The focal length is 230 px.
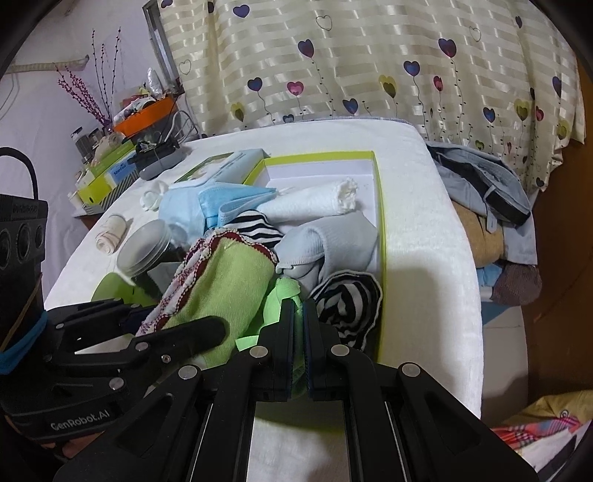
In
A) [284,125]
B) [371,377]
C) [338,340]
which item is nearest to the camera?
[371,377]

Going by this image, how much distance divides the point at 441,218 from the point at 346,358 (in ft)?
0.64

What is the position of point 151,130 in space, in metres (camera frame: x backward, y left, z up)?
(-0.699, 0.583, 0.478)

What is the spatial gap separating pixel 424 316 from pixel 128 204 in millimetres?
592

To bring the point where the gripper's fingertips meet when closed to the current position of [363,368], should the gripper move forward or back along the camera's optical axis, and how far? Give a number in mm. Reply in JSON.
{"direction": "back", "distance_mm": 62}

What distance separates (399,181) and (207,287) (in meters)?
0.25

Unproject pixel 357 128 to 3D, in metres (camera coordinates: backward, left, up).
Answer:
(-0.395, -0.124, 0.236)

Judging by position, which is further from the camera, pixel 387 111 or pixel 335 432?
pixel 387 111

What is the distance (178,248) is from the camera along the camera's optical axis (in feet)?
0.68

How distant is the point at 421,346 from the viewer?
5.02 inches

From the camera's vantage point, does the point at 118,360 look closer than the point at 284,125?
Yes

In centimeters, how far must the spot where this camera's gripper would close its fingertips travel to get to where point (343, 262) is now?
4.5

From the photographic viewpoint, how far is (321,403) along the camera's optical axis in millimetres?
120

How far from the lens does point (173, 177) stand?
0.45 meters

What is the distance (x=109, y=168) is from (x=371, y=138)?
30.21 inches

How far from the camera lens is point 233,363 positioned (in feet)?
0.23

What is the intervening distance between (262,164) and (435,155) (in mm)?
490

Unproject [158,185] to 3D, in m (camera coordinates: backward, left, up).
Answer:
(-0.338, 0.240, 0.111)

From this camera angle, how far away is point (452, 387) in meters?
0.10

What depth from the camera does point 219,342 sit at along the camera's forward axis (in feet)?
0.36

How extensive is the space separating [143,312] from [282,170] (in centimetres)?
24.5

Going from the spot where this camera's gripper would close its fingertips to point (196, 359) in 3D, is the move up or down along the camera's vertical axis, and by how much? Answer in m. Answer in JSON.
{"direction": "down", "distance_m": 0.020}

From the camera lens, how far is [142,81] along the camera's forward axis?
0.62 metres

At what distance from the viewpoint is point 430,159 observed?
0.28 meters

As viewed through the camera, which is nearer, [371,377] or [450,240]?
[371,377]

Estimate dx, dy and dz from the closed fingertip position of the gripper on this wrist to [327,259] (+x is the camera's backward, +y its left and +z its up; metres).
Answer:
(-0.014, -0.019, 0.030)

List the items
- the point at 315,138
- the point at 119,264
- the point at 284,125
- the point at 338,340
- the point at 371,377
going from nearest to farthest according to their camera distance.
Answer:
the point at 371,377 < the point at 338,340 < the point at 119,264 < the point at 315,138 < the point at 284,125
